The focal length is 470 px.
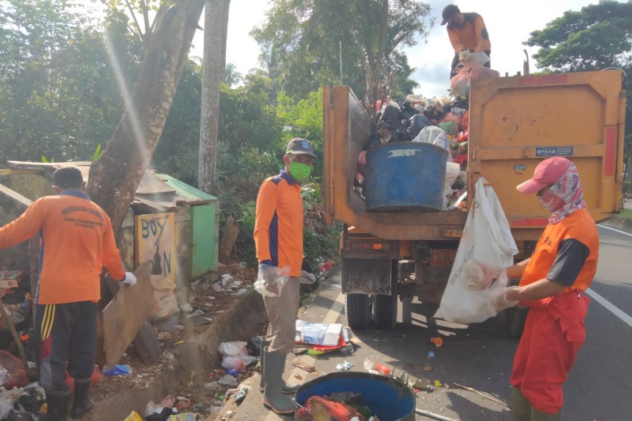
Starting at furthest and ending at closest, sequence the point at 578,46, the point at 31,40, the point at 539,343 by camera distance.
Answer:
the point at 578,46 → the point at 31,40 → the point at 539,343

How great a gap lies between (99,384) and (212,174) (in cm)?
509

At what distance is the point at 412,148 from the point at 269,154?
7403 millimetres

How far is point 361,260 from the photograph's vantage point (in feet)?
15.3

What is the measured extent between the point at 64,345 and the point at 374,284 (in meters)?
2.72

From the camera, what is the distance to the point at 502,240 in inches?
147

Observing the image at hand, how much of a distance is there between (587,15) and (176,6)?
31539mm

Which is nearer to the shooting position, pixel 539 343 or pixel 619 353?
pixel 539 343

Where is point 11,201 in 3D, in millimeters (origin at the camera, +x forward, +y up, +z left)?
(4131, 81, 2675)

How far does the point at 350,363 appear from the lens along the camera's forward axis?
438 cm

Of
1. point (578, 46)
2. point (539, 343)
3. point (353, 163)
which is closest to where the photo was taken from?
point (539, 343)

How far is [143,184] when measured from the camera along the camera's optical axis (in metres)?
5.48

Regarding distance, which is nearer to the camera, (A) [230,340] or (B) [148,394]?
(B) [148,394]

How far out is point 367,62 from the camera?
1990 cm

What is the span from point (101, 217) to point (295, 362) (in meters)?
2.18

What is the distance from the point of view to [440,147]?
161 inches

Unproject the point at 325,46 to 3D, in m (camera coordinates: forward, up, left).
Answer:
(20.20, 7.01, -0.42)

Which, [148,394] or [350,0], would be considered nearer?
[148,394]

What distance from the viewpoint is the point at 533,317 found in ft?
9.20

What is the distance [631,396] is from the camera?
3825 millimetres

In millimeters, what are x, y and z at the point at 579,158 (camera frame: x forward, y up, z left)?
(4161, 460, -2313)

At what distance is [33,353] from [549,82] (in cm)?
481

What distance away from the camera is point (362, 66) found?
19926mm
